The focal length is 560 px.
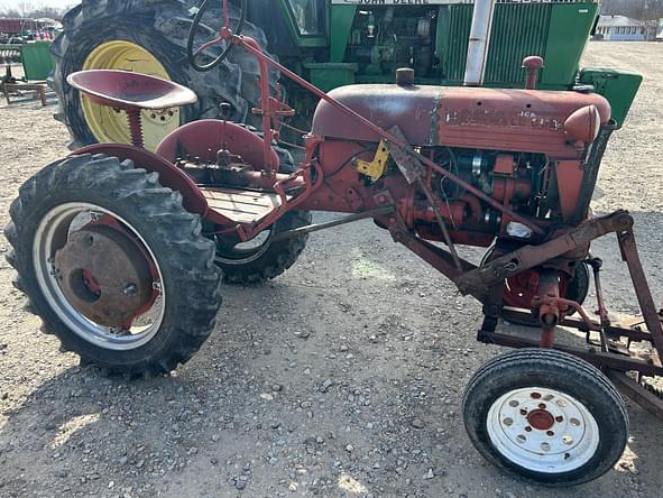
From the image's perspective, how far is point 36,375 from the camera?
9.49ft

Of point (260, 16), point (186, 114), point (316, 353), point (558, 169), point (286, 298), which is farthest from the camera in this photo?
point (260, 16)

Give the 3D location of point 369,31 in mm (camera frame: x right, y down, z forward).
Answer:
(408, -2319, 5915)

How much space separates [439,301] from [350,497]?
1.72 m

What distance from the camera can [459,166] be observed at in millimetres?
2637

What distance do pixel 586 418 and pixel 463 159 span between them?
1232 millimetres

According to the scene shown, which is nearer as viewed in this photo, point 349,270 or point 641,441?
point 641,441

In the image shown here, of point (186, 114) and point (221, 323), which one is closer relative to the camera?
point (221, 323)

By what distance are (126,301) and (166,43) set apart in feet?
9.12

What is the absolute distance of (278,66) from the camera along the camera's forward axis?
267 centimetres

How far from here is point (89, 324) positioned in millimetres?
2909

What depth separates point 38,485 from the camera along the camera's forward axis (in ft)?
7.35

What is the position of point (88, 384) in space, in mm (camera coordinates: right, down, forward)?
(-1216, 676, 2818)

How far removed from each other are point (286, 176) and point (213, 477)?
69.7 inches

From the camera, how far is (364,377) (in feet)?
9.56

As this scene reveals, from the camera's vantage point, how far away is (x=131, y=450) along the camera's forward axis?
2.43 meters

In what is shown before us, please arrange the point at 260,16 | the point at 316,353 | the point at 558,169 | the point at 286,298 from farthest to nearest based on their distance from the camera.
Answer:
the point at 260,16, the point at 286,298, the point at 316,353, the point at 558,169

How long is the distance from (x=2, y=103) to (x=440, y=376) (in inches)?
454

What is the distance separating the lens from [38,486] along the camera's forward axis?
224 cm

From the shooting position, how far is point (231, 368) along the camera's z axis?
9.74 feet

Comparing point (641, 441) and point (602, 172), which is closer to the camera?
point (641, 441)

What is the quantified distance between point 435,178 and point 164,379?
1.70 m

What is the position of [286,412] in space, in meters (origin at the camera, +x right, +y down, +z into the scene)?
(-0.21, 0.78, 2.66)
